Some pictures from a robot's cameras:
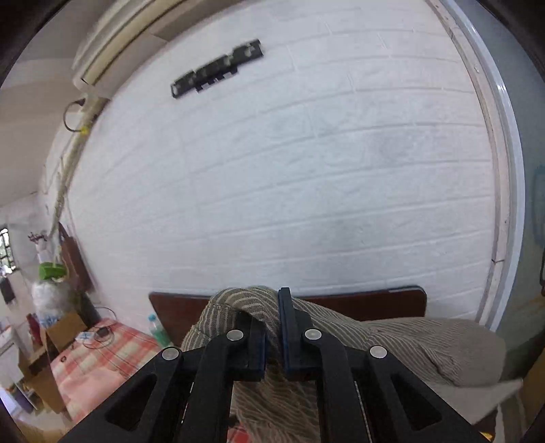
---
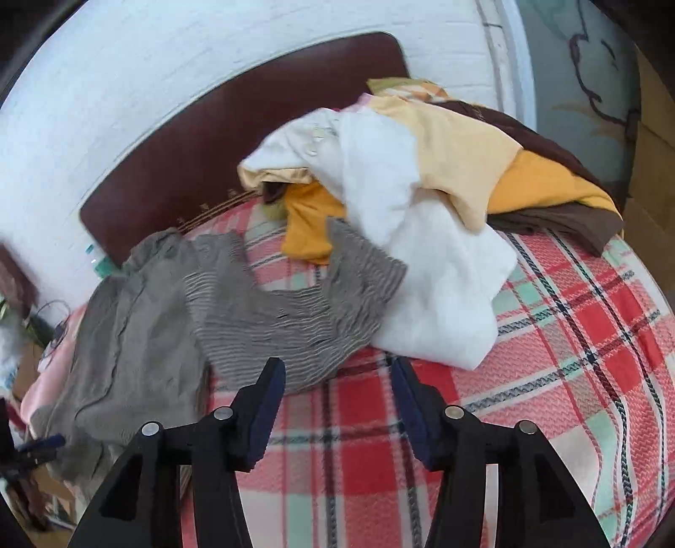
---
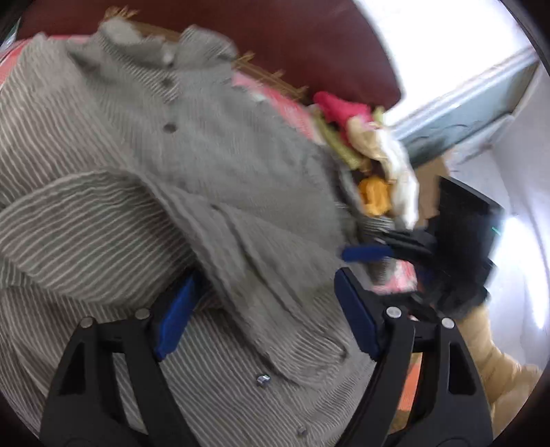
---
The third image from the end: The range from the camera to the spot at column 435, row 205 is 12 inches.
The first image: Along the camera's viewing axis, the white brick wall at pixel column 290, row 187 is 16 inches out.
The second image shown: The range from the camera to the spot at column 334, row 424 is 7 inches.
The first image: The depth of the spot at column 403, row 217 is 13 inches.
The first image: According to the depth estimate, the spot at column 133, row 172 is 22 inches from the camera.
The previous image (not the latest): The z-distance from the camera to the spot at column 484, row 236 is 7 inches.
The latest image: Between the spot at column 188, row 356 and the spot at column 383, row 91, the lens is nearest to the spot at column 188, row 356.
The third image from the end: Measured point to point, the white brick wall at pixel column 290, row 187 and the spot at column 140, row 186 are 19 inches apart.
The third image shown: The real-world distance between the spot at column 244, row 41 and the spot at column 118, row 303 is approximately 13 inches.
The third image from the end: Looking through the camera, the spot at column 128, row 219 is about 24 inches away.
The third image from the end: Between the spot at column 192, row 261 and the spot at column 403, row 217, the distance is 21 inches.
